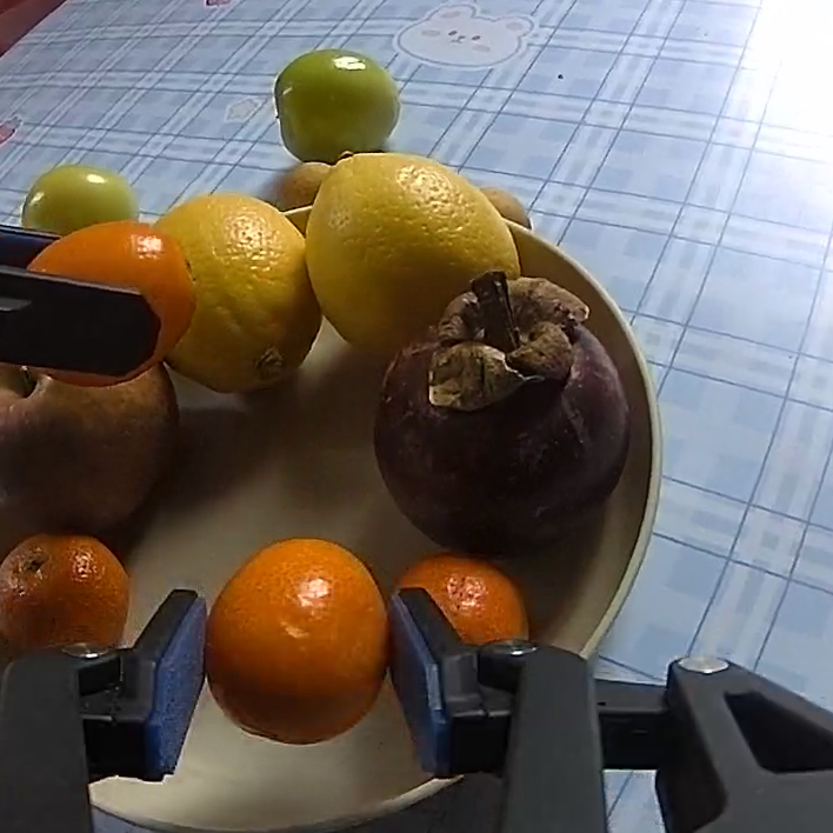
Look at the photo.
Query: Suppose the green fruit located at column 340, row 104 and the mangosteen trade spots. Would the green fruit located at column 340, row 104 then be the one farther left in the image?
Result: no
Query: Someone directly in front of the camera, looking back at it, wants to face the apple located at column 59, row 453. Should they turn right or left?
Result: right
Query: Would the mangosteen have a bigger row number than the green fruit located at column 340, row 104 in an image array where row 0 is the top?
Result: yes
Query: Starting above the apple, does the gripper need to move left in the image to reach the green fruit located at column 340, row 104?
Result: no
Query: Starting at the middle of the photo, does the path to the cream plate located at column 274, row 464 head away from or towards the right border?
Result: away from
